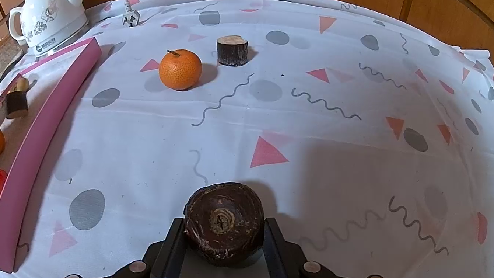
Width-wise, the dark cut stub located at <223, 222> comes in at 3.9 cm.
In the comparison between the white kettle located at <59, 21> and the dark cut stub located at <223, 222>, the closer to the camera is the dark cut stub.
